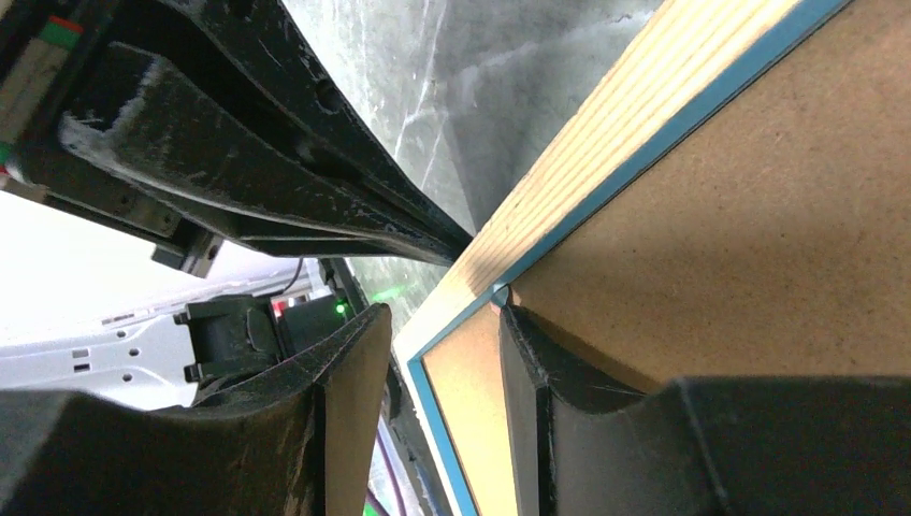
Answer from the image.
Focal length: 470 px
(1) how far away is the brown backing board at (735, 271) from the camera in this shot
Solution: ~3.1in
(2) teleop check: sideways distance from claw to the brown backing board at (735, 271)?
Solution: right: 2.0in
